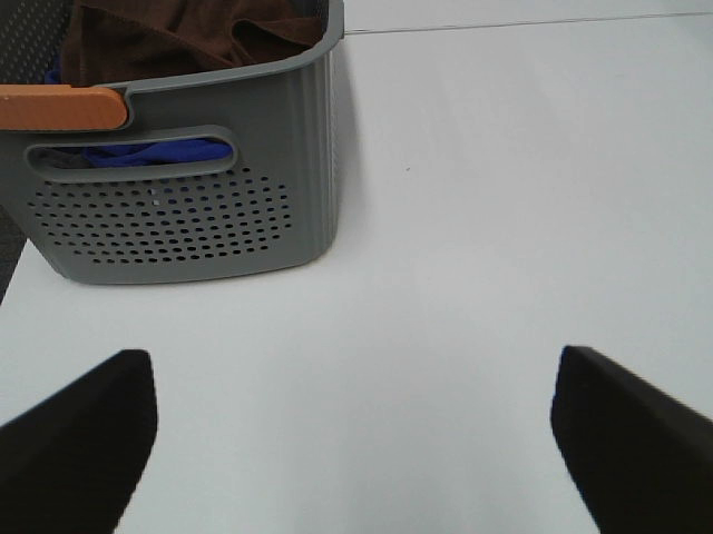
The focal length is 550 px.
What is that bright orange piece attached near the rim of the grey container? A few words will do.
A handle
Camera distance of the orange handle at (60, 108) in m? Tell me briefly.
It's roughly 0.288 m from the lens.
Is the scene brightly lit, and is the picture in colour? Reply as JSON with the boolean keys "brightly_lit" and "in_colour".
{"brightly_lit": true, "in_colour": true}
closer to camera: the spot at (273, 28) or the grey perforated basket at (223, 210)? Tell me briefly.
The grey perforated basket at (223, 210), I think.
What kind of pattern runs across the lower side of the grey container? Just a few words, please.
Rows of small holes
